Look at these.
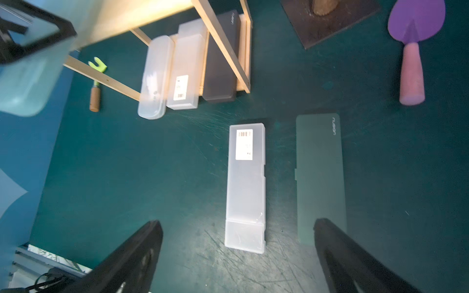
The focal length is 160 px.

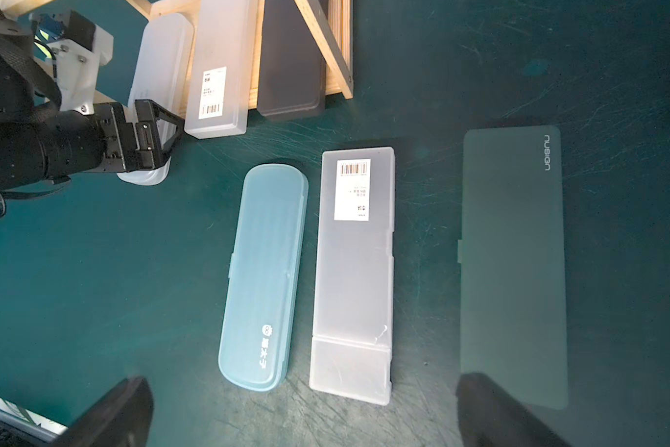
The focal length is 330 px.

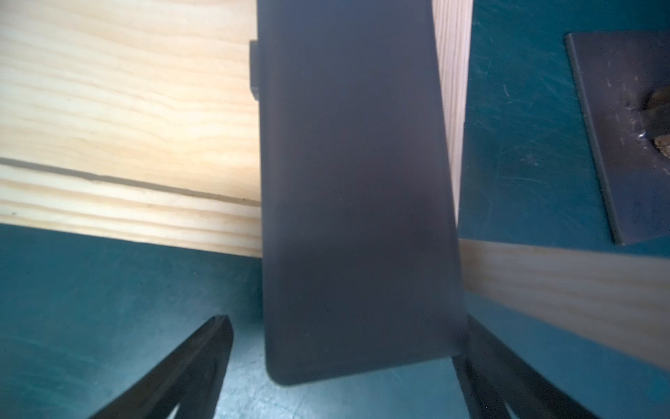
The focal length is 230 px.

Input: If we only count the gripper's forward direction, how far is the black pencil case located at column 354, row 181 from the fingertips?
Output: approx. 0.021 m
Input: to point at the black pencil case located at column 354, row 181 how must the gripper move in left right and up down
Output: 0.007 m to the right; 0.053 m up
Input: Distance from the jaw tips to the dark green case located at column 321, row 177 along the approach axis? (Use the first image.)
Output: approx. 0.154 m
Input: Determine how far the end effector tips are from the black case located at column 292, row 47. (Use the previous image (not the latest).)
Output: approx. 0.336 m
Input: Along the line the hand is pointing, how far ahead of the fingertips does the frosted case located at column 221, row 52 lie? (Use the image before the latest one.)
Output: approx. 0.362 m
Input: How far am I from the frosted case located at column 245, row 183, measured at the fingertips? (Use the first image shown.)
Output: approx. 0.217 m
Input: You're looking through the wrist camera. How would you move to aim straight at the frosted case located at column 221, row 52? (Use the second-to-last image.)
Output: 0.091 m to the left; 0.073 m up
